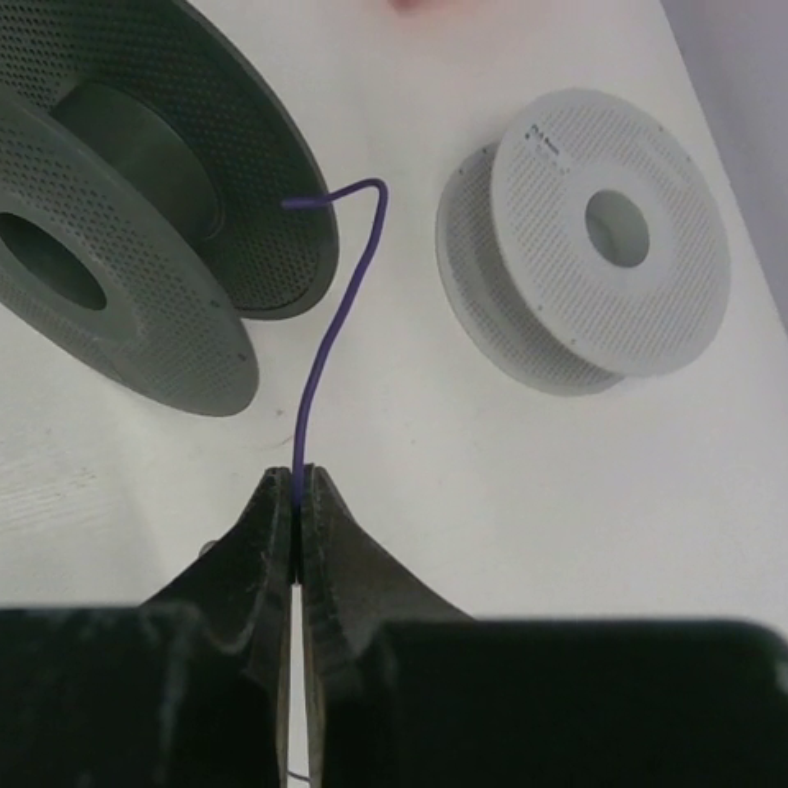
To reach where the disc at x=18, y=201 sits, must the spool at x=585, y=266 move closer to the camera or farther from the camera? Answer: closer
When the disc at x=18, y=201 is moved to the spool at x=585, y=266, does it go right or left in the photo? Answer: right
Based on the photo, is the spool at x=585, y=266 narrow enough to grip with fingers that open to 0.5 meters? Write 1 for yes and 0 for no. Answer: 1
